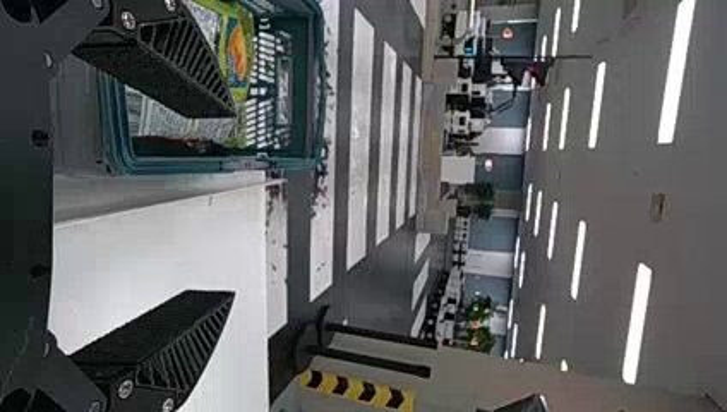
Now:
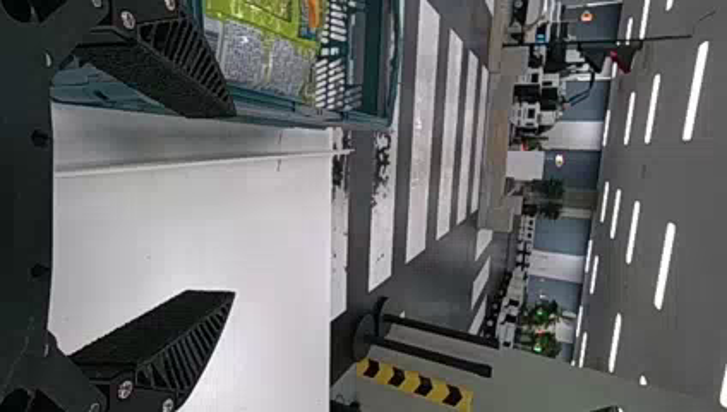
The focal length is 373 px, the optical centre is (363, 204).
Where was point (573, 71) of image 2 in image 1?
[498, 81]
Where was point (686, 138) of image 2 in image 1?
[591, 146]
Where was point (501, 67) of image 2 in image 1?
[434, 77]
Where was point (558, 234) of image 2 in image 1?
[490, 233]
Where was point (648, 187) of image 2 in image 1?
[564, 189]
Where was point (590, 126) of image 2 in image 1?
[515, 132]
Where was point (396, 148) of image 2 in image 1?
[334, 157]
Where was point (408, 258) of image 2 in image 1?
[349, 265]
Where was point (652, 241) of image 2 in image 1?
[568, 237]
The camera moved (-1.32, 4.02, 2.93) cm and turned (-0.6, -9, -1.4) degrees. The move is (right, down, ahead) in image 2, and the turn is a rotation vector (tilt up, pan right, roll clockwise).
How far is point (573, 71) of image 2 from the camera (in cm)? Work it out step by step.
In image 1: (498, 81)
Lens distortion: small
Without the rotation = (498, 81) rotated by (0.6, 9, 1.4) degrees = (573, 72)
Parallax in y = 72 - 71 = 1 px, too small to triangulate
Depth by eye ≈ 1006.3 cm
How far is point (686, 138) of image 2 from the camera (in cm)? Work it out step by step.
In image 1: (591, 146)
Lens distortion: small
Without the rotation = (591, 146) rotated by (0.6, 9, 1.4) degrees = (683, 142)
Parallax in y = 142 - 138 = 4 px, too small to triangulate
Depth by eye ≈ 499.3 cm
